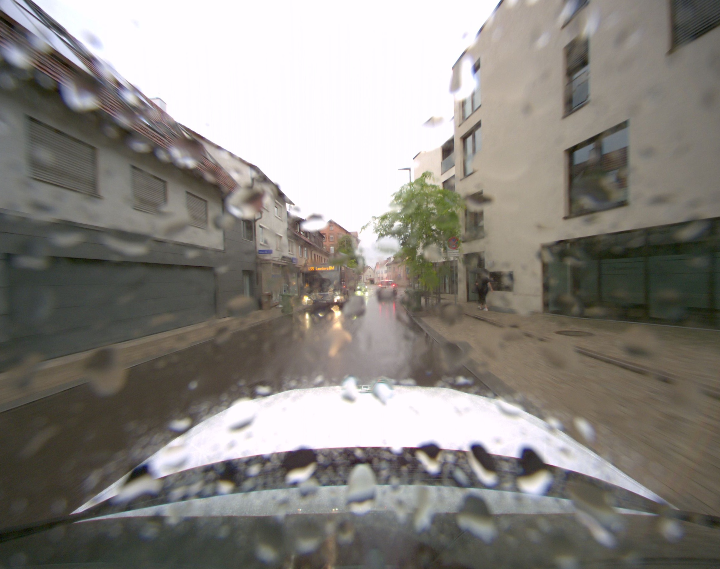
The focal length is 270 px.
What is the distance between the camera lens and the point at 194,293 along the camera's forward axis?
10.7 m

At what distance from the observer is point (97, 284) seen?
22.6 feet

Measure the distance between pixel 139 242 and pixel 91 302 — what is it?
2.15 metres

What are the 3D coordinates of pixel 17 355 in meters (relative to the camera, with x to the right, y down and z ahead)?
(-6.77, 1.40, 5.25)

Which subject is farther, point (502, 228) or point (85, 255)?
point (502, 228)

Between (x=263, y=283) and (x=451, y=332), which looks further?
(x=263, y=283)

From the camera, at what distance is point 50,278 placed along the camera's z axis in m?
5.82

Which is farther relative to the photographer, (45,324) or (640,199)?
(640,199)

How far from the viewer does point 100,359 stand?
5.79 m

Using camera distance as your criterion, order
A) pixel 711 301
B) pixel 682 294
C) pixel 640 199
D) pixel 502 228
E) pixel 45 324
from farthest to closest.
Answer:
pixel 502 228 → pixel 640 199 → pixel 682 294 → pixel 711 301 → pixel 45 324

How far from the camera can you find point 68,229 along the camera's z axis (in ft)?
20.0

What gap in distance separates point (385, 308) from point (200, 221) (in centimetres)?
2270

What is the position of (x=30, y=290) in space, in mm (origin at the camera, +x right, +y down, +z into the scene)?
(-6843, 155, 5510)

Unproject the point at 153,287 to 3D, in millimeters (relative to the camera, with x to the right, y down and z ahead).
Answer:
(-6824, 145, 8675)

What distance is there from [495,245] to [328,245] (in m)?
58.6

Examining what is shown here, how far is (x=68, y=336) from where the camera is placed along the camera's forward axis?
6.17m

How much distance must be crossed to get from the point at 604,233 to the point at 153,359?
42.0 ft

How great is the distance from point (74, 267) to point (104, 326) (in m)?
1.62

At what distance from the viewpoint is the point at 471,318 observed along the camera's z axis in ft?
34.8

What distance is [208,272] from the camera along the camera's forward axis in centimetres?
1172

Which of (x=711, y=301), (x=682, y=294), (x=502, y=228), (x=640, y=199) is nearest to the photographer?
(x=711, y=301)

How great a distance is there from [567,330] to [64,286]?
12.2 meters

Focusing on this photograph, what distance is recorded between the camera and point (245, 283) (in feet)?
50.3
